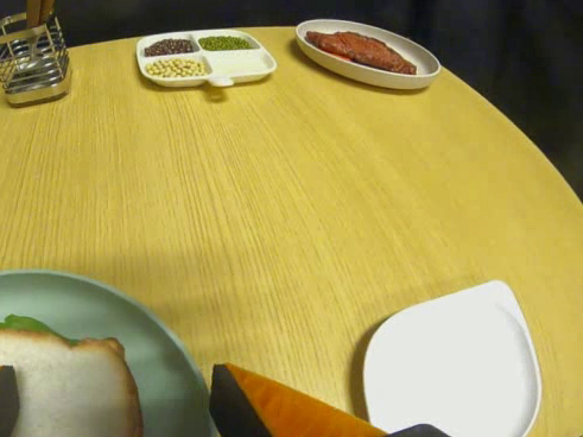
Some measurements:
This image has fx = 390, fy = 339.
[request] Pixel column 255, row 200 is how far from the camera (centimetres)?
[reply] 28 centimetres
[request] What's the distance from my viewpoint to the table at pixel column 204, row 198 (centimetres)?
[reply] 27 centimetres
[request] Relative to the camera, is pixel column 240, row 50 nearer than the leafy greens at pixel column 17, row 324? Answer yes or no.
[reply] no
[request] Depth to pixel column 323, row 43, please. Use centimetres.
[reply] 48 centimetres
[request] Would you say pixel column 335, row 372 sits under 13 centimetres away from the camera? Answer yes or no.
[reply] no
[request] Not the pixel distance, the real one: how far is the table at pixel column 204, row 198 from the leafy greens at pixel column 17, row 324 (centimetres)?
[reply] 16 centimetres
